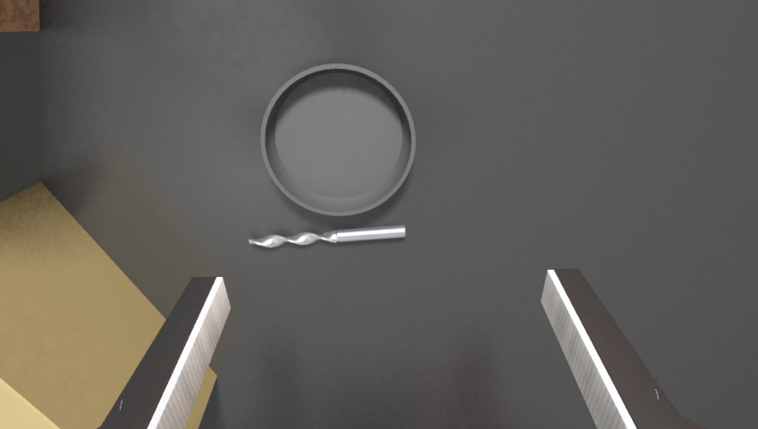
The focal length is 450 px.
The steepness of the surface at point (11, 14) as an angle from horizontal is 90 degrees.
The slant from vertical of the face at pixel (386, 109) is 90 degrees.
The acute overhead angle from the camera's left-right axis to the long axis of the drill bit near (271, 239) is 3 degrees.
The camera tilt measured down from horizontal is 67 degrees.
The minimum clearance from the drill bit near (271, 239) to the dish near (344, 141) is 0.011 metres.
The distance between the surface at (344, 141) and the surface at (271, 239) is 0.048 metres.
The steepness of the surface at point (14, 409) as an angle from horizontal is 0 degrees.
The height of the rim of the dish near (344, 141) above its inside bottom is 0.009 metres.
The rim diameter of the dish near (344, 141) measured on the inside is 0.050 metres.
